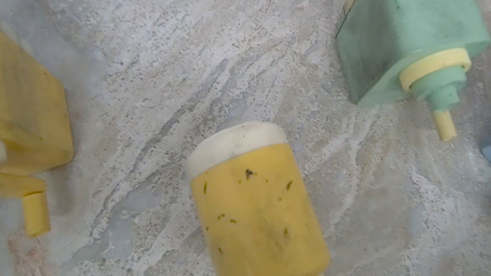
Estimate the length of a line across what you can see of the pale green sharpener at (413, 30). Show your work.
True size ~ 7.8 cm
Opposite edges: (345, 5), (477, 54)
Size in pixels = sqrt((477 - 345)**2 + (54 - 5)**2) = 141 px
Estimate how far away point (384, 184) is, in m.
0.215
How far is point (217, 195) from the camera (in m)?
0.123
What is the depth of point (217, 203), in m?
0.122
